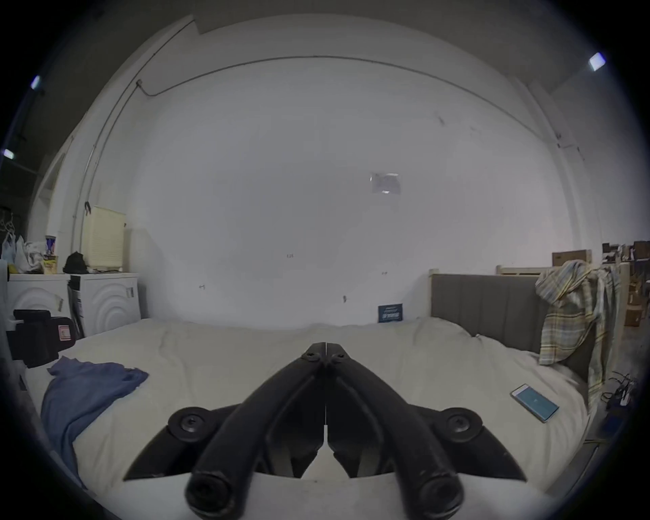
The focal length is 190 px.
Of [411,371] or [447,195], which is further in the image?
[447,195]

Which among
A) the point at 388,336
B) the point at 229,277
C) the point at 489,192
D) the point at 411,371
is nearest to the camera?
the point at 411,371

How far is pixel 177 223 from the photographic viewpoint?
117.7 centimetres

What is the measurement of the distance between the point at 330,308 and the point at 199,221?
1110mm

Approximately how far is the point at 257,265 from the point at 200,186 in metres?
0.787

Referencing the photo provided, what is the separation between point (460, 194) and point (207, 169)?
6.752ft

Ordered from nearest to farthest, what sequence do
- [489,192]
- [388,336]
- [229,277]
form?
[388,336] < [229,277] < [489,192]

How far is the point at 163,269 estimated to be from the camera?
1.153 metres

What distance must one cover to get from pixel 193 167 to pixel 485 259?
8.339 ft

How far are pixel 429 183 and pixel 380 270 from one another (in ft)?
2.612

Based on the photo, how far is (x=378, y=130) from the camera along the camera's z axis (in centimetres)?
128.3

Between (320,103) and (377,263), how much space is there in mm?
1403

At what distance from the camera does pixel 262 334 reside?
0.980 metres

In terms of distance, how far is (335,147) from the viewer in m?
1.256

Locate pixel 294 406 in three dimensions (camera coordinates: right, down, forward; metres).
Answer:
(-0.012, 0.058, 0.062)

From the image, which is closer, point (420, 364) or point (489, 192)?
point (420, 364)

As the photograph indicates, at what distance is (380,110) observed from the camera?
4.255 ft

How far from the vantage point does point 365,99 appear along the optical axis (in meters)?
1.298

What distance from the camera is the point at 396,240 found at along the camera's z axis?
4.072 feet

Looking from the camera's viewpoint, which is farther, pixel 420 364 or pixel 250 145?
pixel 250 145

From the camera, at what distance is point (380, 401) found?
5.5 centimetres

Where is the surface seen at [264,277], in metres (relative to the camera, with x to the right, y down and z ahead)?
(-0.385, 0.112, 1.187)

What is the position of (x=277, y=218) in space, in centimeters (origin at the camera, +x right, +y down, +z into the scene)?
(-30.7, -27.0, 121.2)
